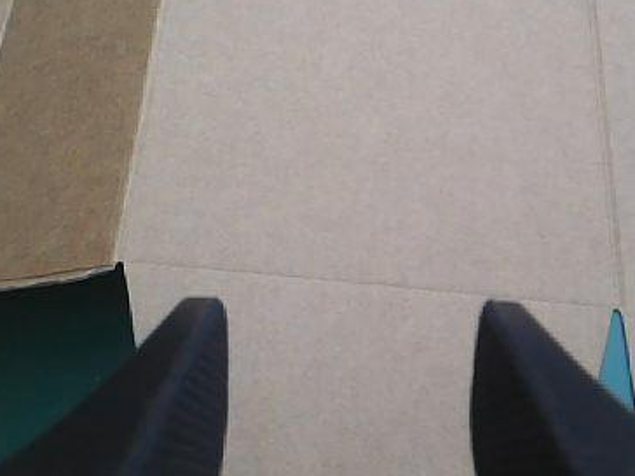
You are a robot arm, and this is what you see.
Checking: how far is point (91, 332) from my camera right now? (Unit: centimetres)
That's 33.8 centimeters.

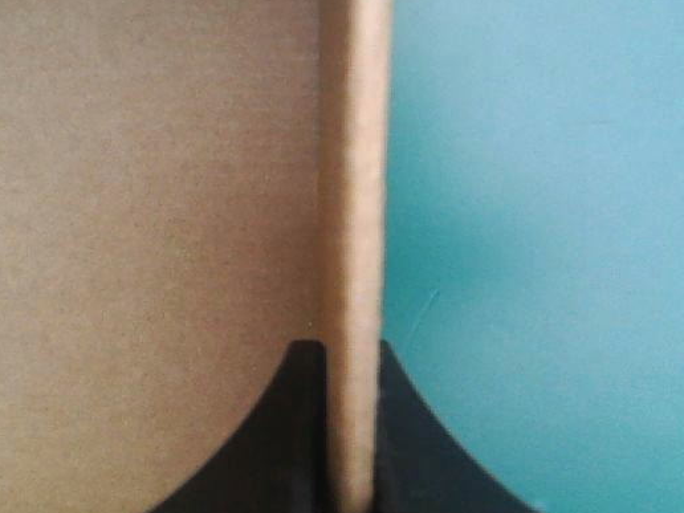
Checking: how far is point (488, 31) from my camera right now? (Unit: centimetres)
That's 16.0 centimeters.

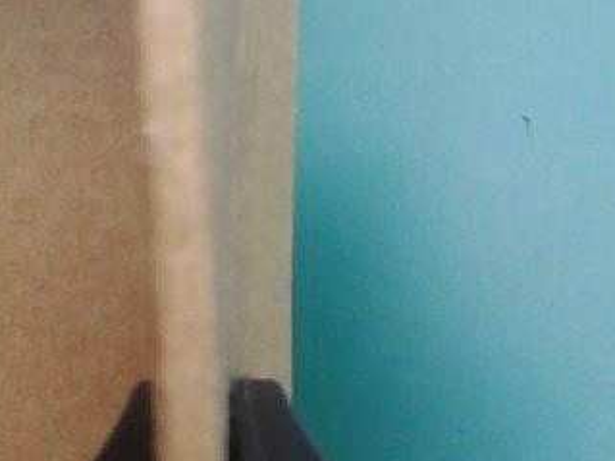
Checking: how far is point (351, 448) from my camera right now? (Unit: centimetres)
That's 32.4 centimeters.

